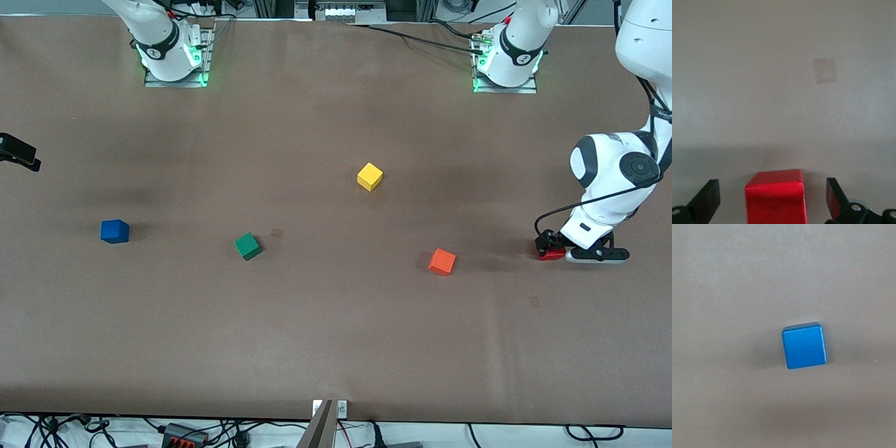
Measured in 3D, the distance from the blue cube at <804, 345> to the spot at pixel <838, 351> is 6.9 centimetres.
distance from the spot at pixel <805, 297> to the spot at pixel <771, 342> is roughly 7.6 centimetres
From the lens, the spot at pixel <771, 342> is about 53.1 centimetres away.
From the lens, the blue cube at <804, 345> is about 48.2 centimetres away.
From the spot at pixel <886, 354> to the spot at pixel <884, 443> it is 13.1 centimetres.
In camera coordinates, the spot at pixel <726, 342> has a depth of 53.4 centimetres.
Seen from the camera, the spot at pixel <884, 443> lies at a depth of 54.4 centimetres.
